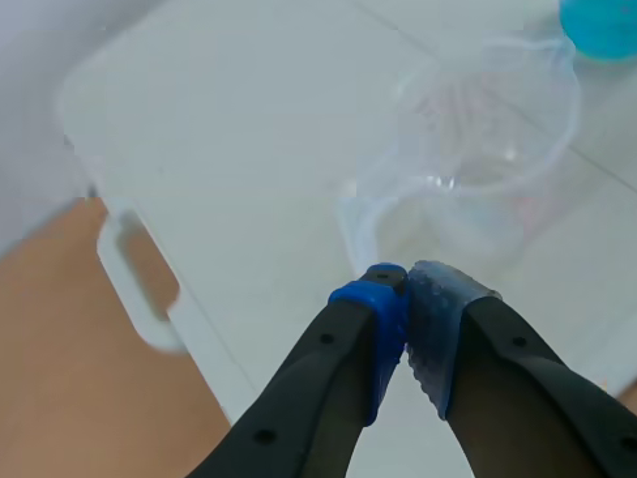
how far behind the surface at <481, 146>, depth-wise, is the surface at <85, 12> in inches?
12.5 inches farther.
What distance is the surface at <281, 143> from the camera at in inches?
About 15.6 inches.
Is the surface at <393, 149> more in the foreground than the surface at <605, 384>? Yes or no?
no
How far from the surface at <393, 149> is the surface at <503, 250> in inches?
Roughly 4.3 inches in a straight line.
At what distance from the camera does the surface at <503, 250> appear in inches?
Looks like 11.8 inches.
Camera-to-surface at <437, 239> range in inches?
12.5 inches from the camera.
